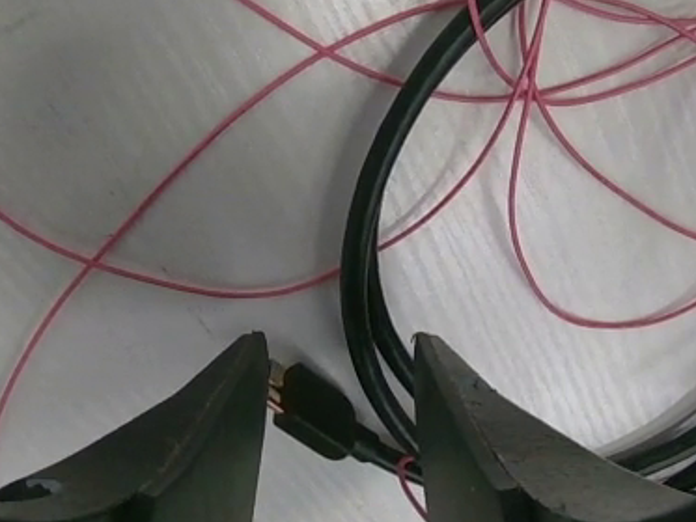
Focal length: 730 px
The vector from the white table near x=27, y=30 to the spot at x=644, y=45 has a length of 12.3 cm.
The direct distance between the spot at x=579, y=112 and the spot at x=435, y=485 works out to 8.6 cm.
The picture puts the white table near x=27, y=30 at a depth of 13.3 cm.
